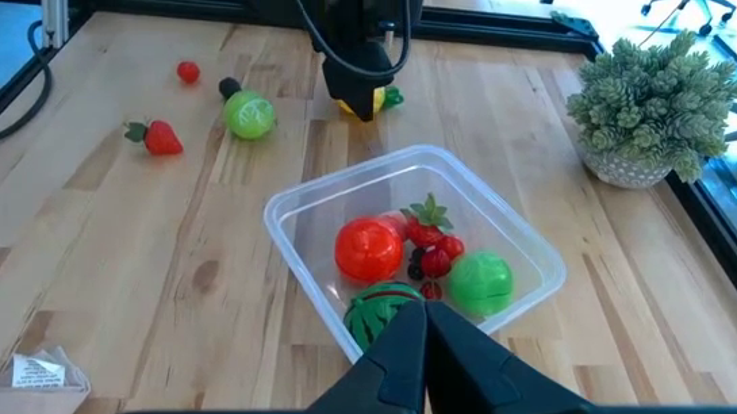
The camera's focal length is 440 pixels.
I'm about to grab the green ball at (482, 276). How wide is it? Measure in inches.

roughly 2.0 inches

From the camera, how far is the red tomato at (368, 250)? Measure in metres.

roughly 0.350 metres

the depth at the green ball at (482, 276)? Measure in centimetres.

roughly 34.1 centimetres

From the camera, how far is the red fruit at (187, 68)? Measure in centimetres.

roughly 54.9 centimetres

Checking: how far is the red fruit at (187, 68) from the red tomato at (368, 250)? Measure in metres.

roughly 0.384 metres

